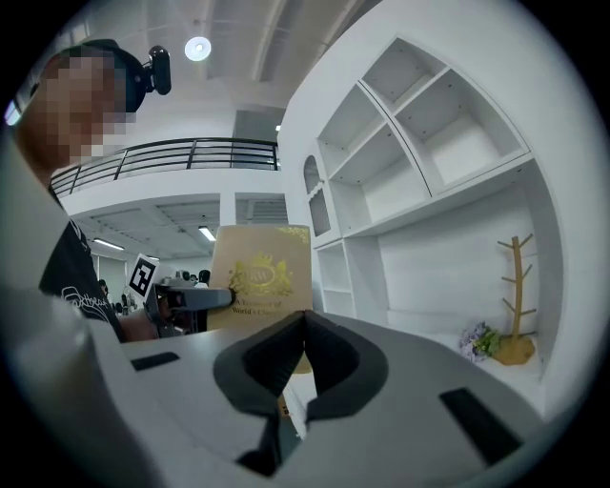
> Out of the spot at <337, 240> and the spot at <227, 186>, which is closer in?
spot at <337, 240>
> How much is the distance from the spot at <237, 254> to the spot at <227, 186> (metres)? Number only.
2.15
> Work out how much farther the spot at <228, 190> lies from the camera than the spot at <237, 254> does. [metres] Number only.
1.68
